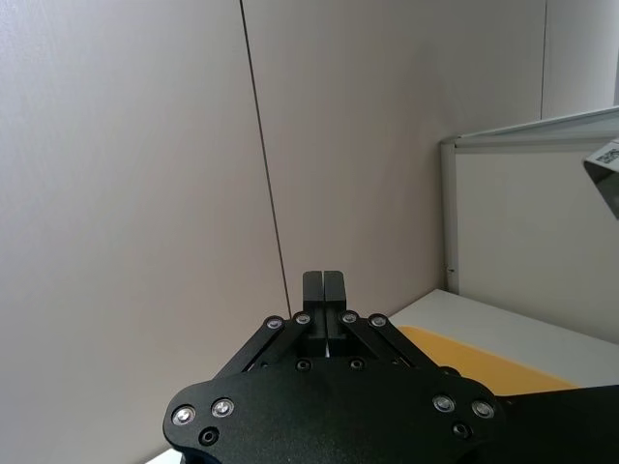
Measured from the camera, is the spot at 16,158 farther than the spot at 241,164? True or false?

False.

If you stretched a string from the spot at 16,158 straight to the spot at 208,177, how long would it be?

It comes to 22 cm.

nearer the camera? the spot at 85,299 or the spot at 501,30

The spot at 85,299, it seems.

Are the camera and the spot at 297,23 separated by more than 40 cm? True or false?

True.

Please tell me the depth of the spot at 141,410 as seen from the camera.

52 cm or so.

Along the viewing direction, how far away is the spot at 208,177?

I'd estimate 53 cm.

